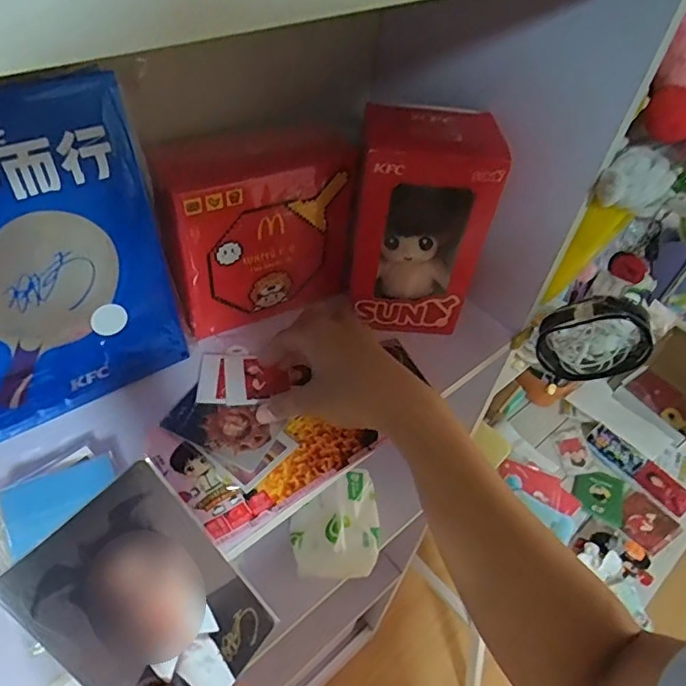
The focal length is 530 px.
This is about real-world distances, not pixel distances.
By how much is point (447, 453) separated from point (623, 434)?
0.72m

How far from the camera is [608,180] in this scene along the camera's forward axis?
14.90 inches

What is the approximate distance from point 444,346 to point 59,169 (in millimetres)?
421

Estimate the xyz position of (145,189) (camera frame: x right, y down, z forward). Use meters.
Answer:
(-0.134, -0.104, 0.357)

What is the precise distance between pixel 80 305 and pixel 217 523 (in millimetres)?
180

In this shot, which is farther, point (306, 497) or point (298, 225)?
point (298, 225)

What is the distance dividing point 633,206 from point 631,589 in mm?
643

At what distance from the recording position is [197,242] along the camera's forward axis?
0.40 meters

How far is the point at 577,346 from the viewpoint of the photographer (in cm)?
49.2

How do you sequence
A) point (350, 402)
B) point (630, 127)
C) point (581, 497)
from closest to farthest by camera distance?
1. point (350, 402)
2. point (630, 127)
3. point (581, 497)

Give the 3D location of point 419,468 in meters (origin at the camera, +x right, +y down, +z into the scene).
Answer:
(0.049, 0.081, 0.341)

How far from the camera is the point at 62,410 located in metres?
0.40

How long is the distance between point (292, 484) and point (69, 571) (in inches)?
9.15

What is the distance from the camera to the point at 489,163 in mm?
378

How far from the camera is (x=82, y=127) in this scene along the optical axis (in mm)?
316

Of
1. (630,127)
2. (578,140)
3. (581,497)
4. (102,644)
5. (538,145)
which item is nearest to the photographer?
(102,644)

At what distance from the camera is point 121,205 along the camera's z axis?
0.35 metres

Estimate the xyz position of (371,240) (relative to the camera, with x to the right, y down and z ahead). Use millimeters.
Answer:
(23, -83, 427)

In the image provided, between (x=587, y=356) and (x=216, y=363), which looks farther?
(x=587, y=356)

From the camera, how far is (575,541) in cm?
80.5

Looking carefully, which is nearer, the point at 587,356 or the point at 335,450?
the point at 335,450

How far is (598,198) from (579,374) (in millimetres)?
182

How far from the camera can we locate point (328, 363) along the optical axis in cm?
35.8
